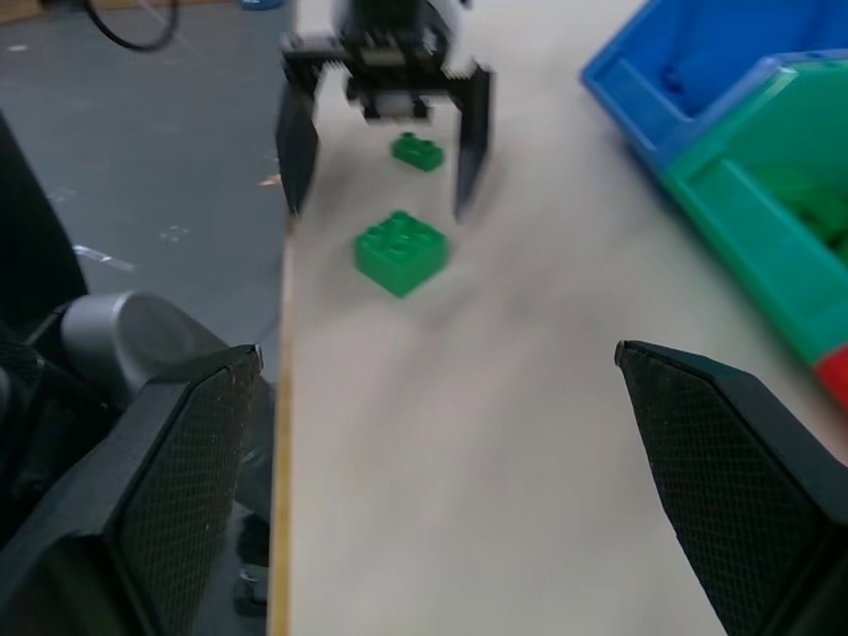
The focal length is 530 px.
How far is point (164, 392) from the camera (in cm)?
7.3
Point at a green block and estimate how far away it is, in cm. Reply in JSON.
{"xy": [399, 252], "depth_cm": 23.0}
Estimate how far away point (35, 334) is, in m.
0.334
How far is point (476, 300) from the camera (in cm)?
24.8
